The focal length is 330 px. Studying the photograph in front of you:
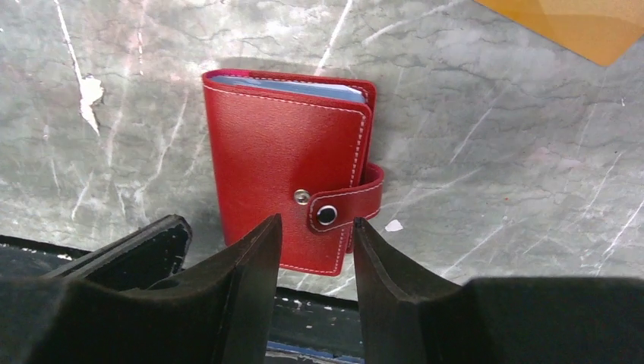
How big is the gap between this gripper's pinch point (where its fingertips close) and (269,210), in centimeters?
3.2

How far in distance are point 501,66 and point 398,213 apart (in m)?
0.088

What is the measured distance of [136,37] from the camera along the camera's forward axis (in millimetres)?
149

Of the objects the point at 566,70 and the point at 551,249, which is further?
the point at 551,249

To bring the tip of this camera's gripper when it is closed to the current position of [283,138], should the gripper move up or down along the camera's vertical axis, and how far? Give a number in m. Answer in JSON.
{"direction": "up", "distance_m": 0.037}

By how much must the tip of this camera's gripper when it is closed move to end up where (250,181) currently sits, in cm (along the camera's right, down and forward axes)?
(-3.2, -1.8, 1.3)

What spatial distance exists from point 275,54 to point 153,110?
0.074 metres

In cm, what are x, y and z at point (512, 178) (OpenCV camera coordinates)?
(9.2, -0.1, 16.3)

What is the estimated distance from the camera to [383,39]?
0.136 m

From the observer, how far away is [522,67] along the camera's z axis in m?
0.135

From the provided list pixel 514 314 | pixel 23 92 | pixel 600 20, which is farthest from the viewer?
pixel 23 92

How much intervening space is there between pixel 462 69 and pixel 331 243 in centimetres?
10.5

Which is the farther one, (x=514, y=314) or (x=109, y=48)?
(x=109, y=48)

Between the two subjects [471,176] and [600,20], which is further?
[471,176]

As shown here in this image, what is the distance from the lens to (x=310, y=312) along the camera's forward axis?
24.3cm

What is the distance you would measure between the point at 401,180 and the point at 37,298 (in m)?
0.156

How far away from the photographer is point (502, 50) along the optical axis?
0.132m

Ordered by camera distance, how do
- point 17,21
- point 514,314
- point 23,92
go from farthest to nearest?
point 23,92, point 17,21, point 514,314

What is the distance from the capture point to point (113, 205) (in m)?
0.211

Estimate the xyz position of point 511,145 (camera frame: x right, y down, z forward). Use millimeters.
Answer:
(86, -17, 154)

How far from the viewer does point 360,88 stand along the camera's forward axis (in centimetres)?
14.4

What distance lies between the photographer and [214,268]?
0.085 m

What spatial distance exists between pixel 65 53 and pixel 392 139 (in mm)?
164

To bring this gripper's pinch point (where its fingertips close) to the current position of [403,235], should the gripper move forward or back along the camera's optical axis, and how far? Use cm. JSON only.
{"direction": "forward", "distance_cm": 4.3}

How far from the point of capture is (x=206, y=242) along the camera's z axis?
0.218m

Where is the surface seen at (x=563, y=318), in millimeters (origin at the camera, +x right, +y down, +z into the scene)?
(22, 13, 31)

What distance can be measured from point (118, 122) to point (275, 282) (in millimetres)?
125
